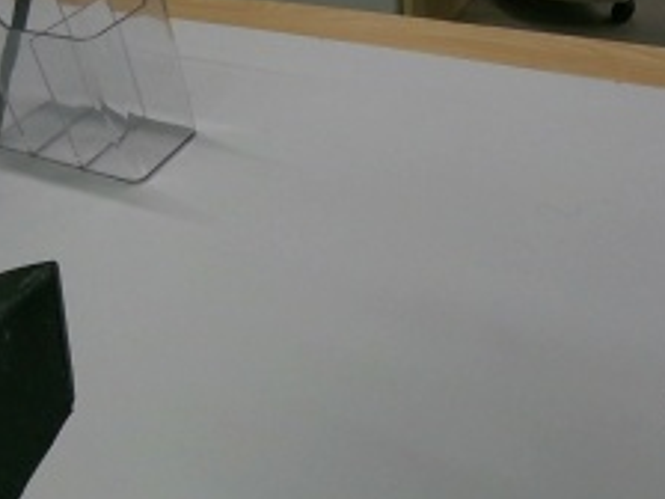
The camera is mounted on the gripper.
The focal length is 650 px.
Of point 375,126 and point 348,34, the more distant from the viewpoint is point 348,34.
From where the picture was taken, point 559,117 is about 36 centimeters away.
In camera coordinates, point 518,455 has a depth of 22 centimeters.
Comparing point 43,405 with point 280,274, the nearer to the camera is point 43,405.
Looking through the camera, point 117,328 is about 27 centimeters away.
